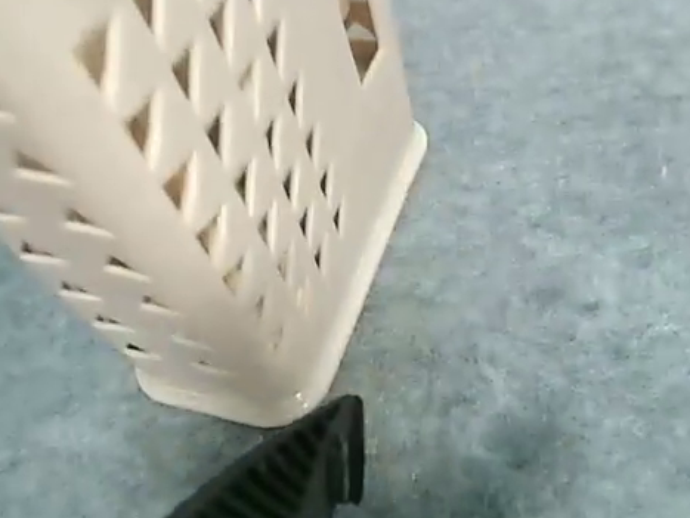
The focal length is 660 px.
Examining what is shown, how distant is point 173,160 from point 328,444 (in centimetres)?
6.4

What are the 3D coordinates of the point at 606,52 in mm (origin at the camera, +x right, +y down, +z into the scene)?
(110, -87, 276)

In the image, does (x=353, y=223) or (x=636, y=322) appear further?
(x=353, y=223)

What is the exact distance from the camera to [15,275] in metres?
0.277

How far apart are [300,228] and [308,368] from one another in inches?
1.69

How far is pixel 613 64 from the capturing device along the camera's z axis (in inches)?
10.65

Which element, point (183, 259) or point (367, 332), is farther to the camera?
point (367, 332)

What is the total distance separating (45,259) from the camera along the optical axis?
154 mm

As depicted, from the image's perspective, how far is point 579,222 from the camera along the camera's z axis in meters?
0.225

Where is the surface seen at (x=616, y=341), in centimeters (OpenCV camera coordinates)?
(8.1, 2.5, 19.3)

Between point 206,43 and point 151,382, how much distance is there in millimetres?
118

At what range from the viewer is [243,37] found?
152mm

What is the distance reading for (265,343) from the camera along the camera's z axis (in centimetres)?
17.6

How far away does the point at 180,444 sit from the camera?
210mm

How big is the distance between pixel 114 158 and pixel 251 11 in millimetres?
52

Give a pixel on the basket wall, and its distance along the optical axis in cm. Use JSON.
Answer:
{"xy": [180, 157], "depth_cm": 13.7}

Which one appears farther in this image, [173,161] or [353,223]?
[353,223]

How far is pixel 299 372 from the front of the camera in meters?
0.196
